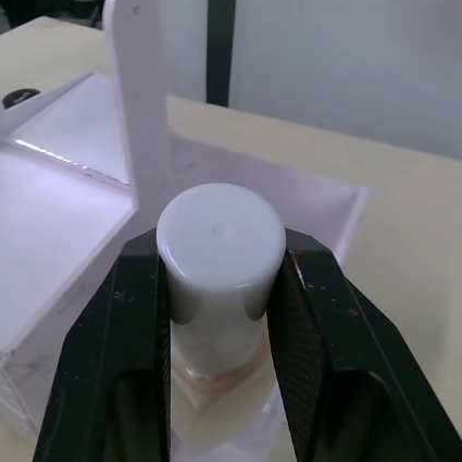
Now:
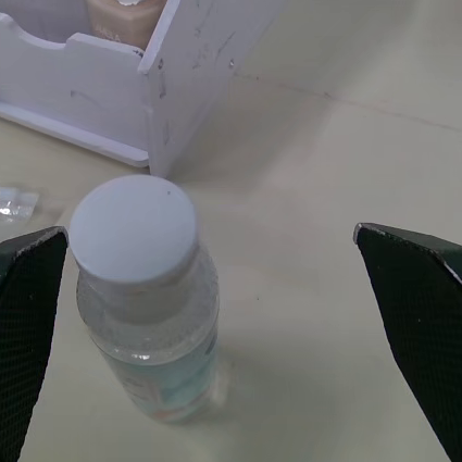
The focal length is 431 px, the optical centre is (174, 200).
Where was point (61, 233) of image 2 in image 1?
on the gripper
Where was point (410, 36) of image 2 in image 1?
[446, 369]
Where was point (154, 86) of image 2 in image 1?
out of view
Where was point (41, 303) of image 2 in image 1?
on the gripper
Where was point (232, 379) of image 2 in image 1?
out of view
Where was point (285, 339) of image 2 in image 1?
out of view
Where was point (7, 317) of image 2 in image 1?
on the gripper
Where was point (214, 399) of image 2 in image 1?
out of view
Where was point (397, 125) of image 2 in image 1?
out of view
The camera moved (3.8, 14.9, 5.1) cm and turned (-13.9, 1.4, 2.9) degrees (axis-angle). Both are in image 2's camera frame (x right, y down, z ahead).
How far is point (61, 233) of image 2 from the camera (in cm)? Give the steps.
Match in image 1: it moves with the camera, so can't triangulate
Depth by eye ≈ 9.7 cm
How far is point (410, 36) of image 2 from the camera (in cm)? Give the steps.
Match in image 1: (446, 369)
Lens distortion: small
Corrected for the turn = (446, 369) rotated by (13.9, -1.4, -2.9) degrees = (422, 243)
Parallax in y = 243 - 36 = 207 px
Pixels from centre = 243 - 200 = 43 px
Depth = (focal length × move down - pixels from centre × move ahead) / parallax = (431 × 14.9 - 43 × 5.1) / 207 = (6421.9 - 219.3) / 207 = 6202.6 / 207 = 30.0 cm
